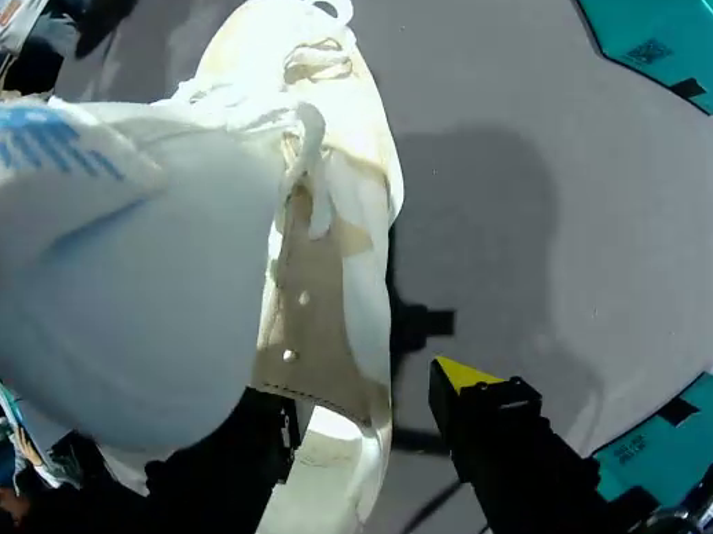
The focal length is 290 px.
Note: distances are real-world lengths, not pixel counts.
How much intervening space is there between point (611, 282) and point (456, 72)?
19.7 centimetres

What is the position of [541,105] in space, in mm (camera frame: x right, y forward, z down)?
(129, 151, -113)

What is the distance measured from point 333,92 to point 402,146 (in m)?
0.051

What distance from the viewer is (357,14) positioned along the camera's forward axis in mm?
148

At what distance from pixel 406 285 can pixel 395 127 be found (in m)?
0.095

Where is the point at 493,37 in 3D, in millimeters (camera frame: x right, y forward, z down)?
(98, 146, -166)

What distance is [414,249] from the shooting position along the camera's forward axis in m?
0.168

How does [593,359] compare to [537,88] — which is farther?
[593,359]

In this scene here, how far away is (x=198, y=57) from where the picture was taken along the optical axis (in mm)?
156

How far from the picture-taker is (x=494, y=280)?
168 mm

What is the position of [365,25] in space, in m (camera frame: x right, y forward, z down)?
(0.004, 0.150, -0.165)

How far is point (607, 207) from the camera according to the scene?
15.7 centimetres

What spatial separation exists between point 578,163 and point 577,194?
24mm

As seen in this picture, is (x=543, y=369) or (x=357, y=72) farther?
(x=543, y=369)

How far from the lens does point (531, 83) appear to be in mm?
149

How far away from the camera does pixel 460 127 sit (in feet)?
0.516

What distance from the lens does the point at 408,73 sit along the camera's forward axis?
15.4cm

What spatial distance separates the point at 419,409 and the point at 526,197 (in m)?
0.159

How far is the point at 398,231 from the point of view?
0.166 meters

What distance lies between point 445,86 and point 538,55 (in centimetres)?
9.3

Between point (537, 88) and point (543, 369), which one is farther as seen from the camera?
point (543, 369)
